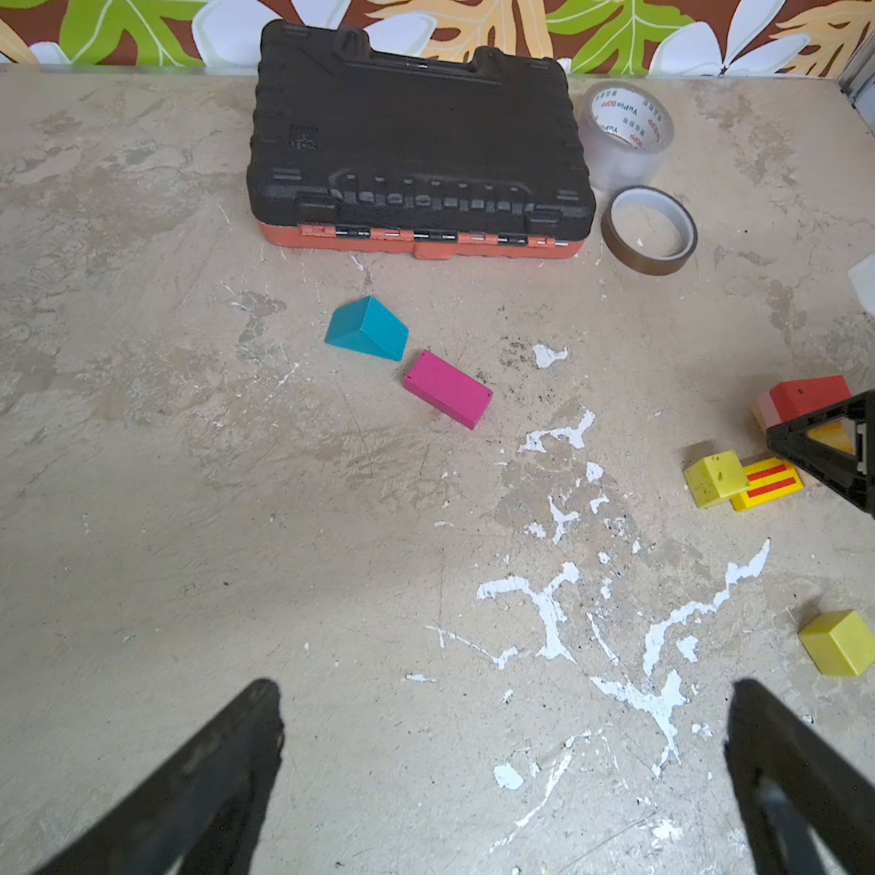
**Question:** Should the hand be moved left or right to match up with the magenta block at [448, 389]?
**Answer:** left

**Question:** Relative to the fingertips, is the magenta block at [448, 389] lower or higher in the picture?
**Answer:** Higher

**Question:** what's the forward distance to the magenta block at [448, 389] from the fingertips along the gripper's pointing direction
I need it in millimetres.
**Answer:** 272

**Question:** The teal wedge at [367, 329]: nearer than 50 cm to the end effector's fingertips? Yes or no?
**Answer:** Yes

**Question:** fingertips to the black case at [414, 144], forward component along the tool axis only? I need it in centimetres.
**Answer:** 37.6

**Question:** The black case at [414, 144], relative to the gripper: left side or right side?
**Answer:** left

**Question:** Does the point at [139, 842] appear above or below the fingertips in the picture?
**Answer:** Below

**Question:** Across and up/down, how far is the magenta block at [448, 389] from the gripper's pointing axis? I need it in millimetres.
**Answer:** 37 to the left, 46 down

